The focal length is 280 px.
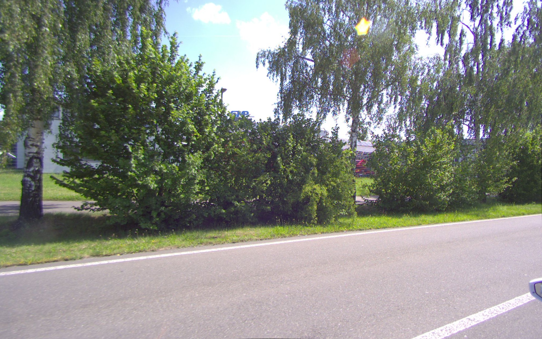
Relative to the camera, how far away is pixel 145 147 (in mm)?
6342

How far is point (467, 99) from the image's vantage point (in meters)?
15.9

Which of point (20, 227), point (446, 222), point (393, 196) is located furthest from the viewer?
point (393, 196)

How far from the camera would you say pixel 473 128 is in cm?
1643

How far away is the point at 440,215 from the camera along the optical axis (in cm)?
932

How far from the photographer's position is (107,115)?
21.7 ft

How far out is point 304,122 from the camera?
1009 centimetres

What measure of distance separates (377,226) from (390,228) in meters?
0.32

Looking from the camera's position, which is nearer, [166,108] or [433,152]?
[166,108]

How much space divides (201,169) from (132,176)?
1.49 m

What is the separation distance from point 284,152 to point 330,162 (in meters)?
1.61

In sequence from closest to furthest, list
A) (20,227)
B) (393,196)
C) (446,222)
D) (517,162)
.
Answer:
(20,227), (446,222), (393,196), (517,162)

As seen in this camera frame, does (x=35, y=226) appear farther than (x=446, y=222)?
No

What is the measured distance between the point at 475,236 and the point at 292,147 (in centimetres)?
526

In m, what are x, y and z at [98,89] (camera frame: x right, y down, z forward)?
(-4.13, -1.86, 6.60)

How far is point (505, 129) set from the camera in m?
15.4

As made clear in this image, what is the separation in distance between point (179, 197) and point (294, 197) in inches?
124

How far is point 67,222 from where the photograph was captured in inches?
278

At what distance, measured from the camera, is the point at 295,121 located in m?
9.14

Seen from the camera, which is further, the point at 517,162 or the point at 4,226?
the point at 517,162

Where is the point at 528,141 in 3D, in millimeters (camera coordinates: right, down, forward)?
(15058, -1714, 16374)

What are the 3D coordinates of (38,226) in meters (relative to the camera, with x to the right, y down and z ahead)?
(-5.57, 1.24, 6.60)

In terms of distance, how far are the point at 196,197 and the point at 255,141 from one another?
2.57 m
